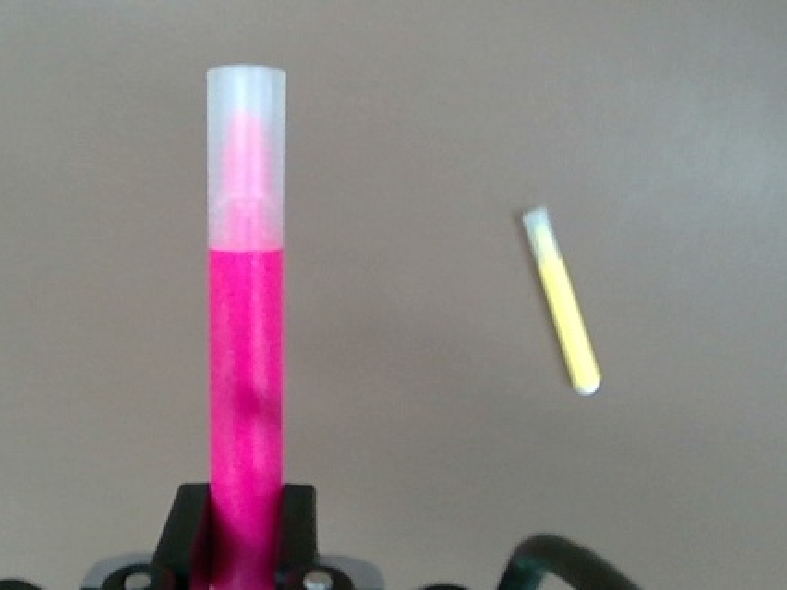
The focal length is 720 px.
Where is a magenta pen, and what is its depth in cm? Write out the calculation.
Pixel: (244, 95)
Opposite edges: (209, 382), (281, 382)
Apparent span = 281 - 209 = 72 px
True span ≈ 1.5 cm
Depth = focal length * true span / apparent span = 720 * 1.5 / 72 = 15.0 cm
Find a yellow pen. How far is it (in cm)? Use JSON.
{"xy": [553, 270], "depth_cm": 46.2}
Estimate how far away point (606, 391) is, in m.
0.49
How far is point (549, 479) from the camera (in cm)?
50.6
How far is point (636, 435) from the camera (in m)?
0.50
